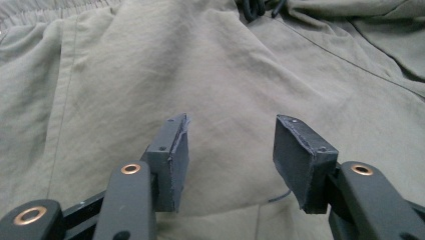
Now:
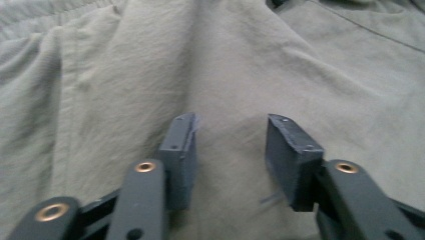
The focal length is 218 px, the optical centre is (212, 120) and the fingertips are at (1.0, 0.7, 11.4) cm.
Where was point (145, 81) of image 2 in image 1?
[134, 70]
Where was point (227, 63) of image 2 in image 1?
[204, 63]
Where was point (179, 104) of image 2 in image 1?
[163, 93]
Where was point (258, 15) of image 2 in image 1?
[231, 26]
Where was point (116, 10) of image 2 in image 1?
[112, 10]
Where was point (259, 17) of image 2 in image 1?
[232, 28]
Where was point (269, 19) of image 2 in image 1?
[240, 30]
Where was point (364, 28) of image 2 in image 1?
[317, 45]
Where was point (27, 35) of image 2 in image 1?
[32, 23]
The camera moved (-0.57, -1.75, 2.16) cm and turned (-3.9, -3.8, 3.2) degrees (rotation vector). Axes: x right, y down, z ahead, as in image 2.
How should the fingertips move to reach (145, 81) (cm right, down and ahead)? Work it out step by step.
In image 1: (134, 70)
Lens distortion: small
Corrected for the turn = (134, 70) rotated by (3.9, 3.8, -3.2) degrees = (146, 59)
Disparity in y = 59 − 81 = -22 px
Pixels from centre = 59 − 120 = -61 px
Depth = (focal length × move down − pixels from centre × move ahead) ÷ disparity = (218 × (-1.75) − (-61) × 2.16) ÷ (-22) = (-381.5 − (-131.76)) ÷ (-22) = -249.74 ÷ (-22) = 11.4 cm
Right of the camera = (x − centre x) × depth ÷ focal length = (145 − 212) × 11.4 ÷ 218 = -3.5 cm
Down from the camera = (y − centre y) × depth ÷ focal length = (81 − 120) × 11.4 ÷ 218 = -2.0 cm
Offset = (right, down, depth) − fingertips = (-3.5, -2.0, 11.4) − (1.0, 0.7, 11.4) = (-4.5, -2.7, 0.0) cm
Between the fingers? no
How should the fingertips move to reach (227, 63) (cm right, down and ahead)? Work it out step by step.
In image 1: (204, 63)
Lens distortion: small
Corrected for the turn = (204, 63) rotated by (3.9, 3.8, -3.2) degrees = (215, 47)
Disparity in y = 47 − 63 = -16 px
Pixels from centre = 47 − 120 = -73 px
Depth = (focal length × move down − pixels from centre × move ahead) ÷ disparity = (218 × (-1.75) − (-73) × 2.16) ÷ (-16) = (-381.5 − (-157.68)) ÷ (-16) = -223.82 ÷ (-16) = 14.0 cm
Right of the camera = (x − centre x) × depth ÷ focal length = (227 − 212) × 14.0 ÷ 218 = 1.0 cm
Down from the camera = (y − centre y) × depth ÷ focal length = (63 − 120) × 14.0 ÷ 218 = -3.7 cm
Offset = (right, down, depth) − fingertips = (1.0, -3.7, 14.0) − (1.0, 0.7, 11.4) = (0.0, -4.4, 2.6) cm
Between the fingers? no
